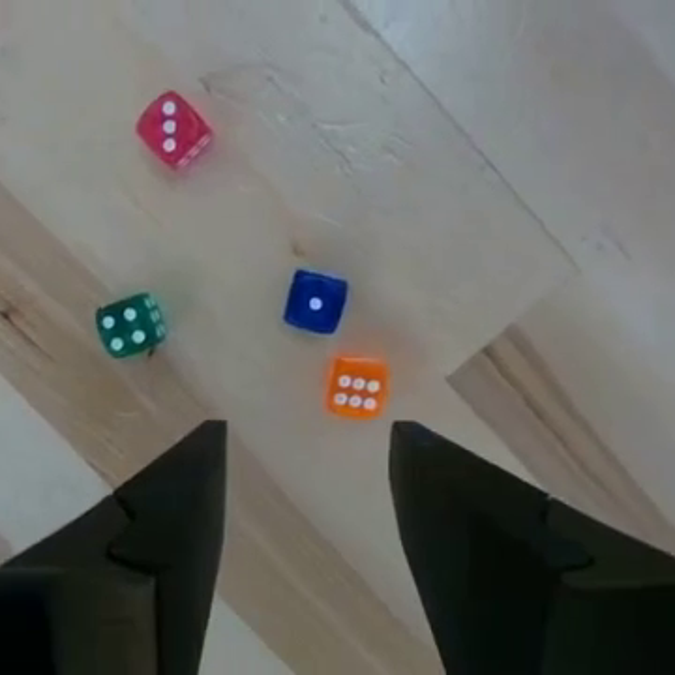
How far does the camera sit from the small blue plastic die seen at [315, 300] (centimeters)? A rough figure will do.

15 cm

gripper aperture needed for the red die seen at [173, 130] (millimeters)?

16 mm

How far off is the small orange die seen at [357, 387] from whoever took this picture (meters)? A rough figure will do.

0.15 m

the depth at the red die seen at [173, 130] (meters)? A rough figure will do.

0.14 m

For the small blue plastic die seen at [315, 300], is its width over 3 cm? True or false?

false

